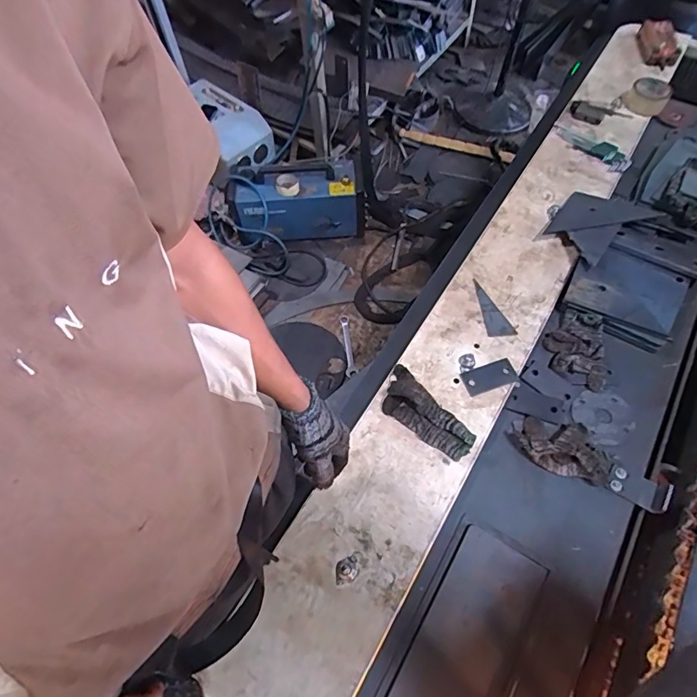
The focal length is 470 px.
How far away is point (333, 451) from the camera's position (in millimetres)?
634

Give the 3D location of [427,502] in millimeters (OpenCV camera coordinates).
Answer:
(132, 256, 779)

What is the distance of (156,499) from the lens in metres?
0.331

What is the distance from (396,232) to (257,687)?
1948 mm

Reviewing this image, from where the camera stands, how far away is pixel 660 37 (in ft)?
4.724

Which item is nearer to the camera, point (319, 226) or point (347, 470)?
point (347, 470)

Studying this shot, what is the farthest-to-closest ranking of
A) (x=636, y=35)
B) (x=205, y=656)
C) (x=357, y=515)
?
(x=636, y=35), (x=357, y=515), (x=205, y=656)

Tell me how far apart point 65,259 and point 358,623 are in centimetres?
66.9

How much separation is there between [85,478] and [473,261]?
91.3 cm

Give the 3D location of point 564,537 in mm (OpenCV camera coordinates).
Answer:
(350, 307, 760)

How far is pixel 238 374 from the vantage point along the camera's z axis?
457 mm

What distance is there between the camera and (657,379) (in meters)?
0.901

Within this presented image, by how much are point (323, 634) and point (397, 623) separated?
0.111 m

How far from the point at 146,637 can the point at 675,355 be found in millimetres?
988

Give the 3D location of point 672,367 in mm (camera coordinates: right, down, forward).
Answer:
(631, 38, 911)

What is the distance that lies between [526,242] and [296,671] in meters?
0.942

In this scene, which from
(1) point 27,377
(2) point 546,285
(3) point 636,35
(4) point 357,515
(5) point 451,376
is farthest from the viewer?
(3) point 636,35

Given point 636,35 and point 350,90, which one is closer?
point 636,35

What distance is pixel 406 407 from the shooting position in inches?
33.20

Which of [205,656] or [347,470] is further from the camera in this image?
[347,470]

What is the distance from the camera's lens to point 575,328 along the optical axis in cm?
95.4

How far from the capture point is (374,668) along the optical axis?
26.39 inches

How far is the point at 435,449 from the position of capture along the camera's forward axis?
82.1 cm
